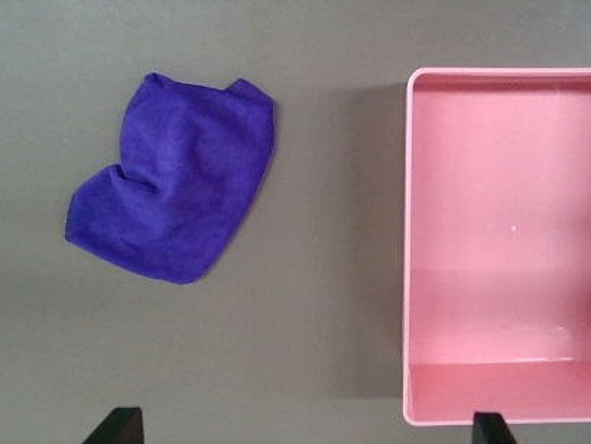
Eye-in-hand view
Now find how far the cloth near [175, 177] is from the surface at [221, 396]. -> 10.0in
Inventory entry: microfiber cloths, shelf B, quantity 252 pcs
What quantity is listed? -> 252 pcs
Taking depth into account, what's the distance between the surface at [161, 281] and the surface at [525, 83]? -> 16.6in
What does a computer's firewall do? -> Filters network traffic
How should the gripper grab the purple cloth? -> Pinch a raised fold
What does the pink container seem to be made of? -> It seems to be made of smooth plastic.
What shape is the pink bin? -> Rectangular with rounded corners
